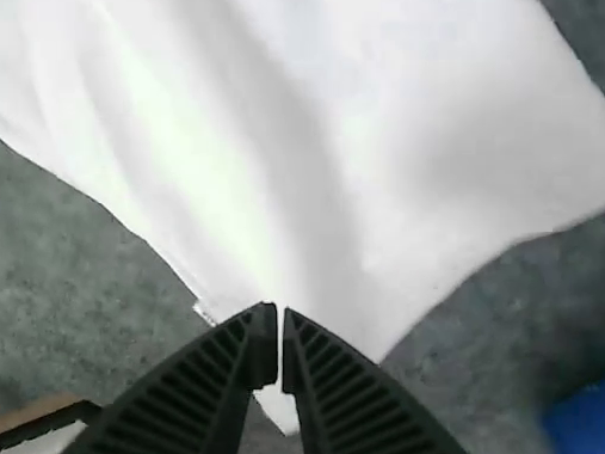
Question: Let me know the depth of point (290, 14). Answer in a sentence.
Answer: Point (290, 14) appears at a camera distance of 16.0 cm.

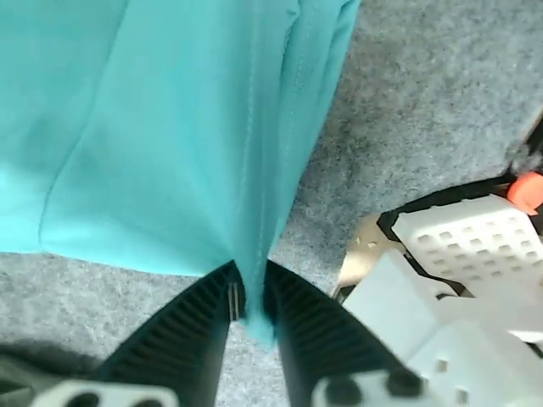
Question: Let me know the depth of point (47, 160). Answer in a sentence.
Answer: Point (47, 160) appears at a camera distance of 14.1 cm.

